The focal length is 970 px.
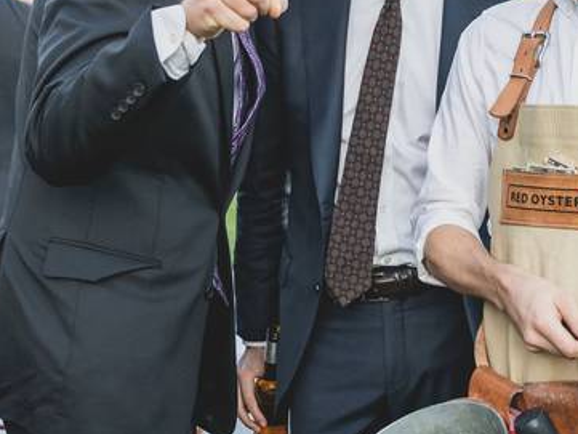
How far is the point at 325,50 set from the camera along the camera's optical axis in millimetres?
2338

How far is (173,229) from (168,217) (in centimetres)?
3

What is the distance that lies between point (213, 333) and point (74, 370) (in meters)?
0.38

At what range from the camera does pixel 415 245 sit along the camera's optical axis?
2029 mm

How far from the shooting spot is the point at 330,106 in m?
2.30

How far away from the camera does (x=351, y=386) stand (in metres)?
2.27

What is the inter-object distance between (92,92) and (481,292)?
0.79m

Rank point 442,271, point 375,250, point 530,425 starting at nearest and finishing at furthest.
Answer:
point 530,425 → point 442,271 → point 375,250

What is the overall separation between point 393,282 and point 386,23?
24.6 inches

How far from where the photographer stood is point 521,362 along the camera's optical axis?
183cm

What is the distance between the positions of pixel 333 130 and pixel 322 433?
0.70m

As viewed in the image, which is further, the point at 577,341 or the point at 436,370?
the point at 436,370

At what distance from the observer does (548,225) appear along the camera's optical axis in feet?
5.77

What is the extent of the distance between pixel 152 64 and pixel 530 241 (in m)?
0.76

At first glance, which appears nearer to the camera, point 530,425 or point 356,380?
point 530,425

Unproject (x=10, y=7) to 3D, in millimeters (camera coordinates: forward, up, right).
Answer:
(3974, 852, -1123)

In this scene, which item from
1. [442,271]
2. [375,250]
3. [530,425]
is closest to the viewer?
[530,425]

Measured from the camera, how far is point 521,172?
1.81 metres

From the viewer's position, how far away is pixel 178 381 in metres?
1.90

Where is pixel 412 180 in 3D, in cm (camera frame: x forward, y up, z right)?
(228, 9, 29)

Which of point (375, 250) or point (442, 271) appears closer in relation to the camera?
point (442, 271)

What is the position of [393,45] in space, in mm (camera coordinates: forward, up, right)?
(2315, 414, 252)

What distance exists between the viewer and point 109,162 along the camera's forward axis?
5.67ft
